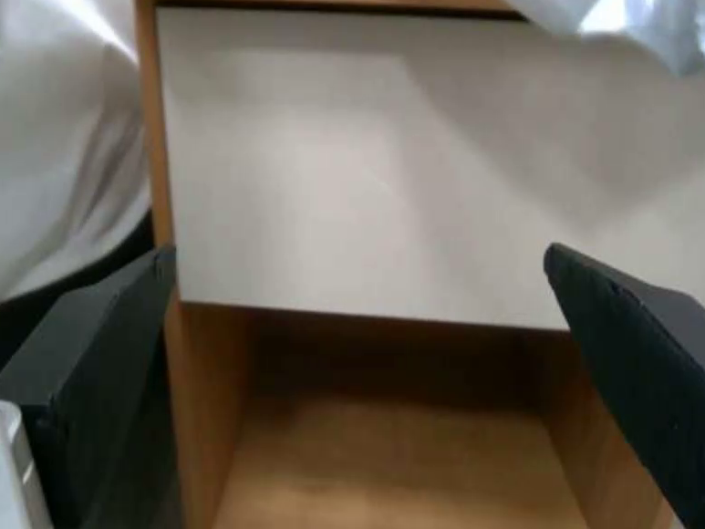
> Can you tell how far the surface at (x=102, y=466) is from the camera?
8.3cm, roughly.
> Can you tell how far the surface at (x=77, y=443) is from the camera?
7.5cm, roughly.
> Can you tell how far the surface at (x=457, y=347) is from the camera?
65.4cm, roughly.
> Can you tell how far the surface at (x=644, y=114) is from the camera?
25.2cm, roughly.
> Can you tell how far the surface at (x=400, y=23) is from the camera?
23.5cm, roughly.
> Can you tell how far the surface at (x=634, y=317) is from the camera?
9.4cm, roughly.
